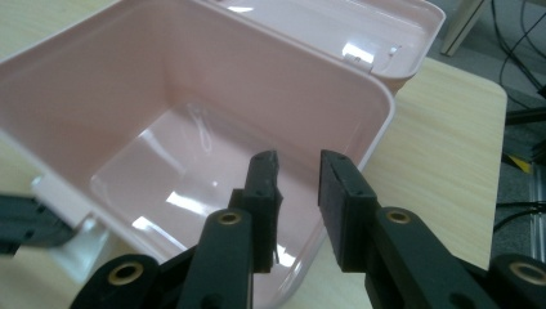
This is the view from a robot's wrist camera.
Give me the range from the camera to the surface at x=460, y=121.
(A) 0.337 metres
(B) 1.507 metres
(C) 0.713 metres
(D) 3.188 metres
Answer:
A
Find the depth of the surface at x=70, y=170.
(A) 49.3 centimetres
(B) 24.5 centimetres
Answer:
B
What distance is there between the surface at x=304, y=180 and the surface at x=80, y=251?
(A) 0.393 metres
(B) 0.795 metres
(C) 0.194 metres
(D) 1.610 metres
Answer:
C
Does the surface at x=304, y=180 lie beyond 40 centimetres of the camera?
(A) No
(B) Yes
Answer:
A
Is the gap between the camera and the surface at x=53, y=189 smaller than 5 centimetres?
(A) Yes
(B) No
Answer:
B
